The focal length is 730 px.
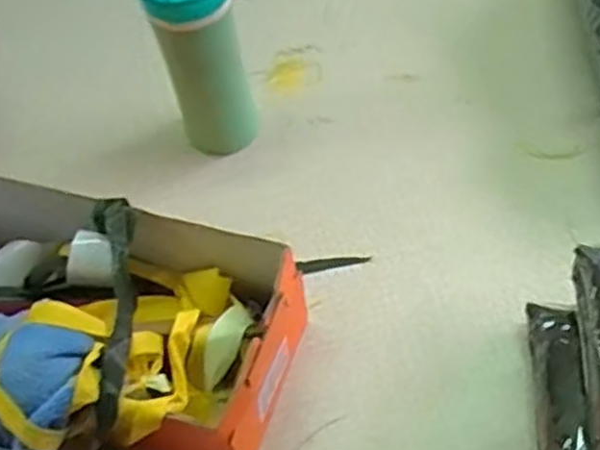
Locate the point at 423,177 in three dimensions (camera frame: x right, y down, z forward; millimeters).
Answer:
(123, -47, 721)

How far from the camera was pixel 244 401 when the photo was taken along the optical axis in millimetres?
494

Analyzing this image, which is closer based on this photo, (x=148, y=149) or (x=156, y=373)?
(x=156, y=373)

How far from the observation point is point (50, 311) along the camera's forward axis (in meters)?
0.51

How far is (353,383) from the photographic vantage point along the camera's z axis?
599 mm

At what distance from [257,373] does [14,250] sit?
0.27 meters

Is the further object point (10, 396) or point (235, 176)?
point (235, 176)

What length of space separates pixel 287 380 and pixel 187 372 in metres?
0.10

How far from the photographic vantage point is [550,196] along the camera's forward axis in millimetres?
698

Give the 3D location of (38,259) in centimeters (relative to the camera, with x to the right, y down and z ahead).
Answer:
(-22.0, 3.1, 65.6)

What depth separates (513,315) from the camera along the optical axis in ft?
2.04

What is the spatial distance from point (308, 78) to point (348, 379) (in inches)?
13.97

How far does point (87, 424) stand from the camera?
0.50 metres

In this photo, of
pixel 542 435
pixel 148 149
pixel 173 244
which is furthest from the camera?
pixel 148 149

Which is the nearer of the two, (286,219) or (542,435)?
(542,435)

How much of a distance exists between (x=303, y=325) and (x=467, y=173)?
9.35 inches

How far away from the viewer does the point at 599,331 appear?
0.49 meters

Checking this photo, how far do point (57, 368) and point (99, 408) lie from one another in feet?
0.12

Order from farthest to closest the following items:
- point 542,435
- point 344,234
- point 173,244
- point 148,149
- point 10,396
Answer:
point 148,149, point 344,234, point 173,244, point 542,435, point 10,396

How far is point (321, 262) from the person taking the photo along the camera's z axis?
675mm

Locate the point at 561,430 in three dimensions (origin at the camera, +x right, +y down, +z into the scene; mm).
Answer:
(194, 152, 519)

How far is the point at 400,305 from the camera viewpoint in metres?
0.64

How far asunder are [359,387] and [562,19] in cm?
50.0
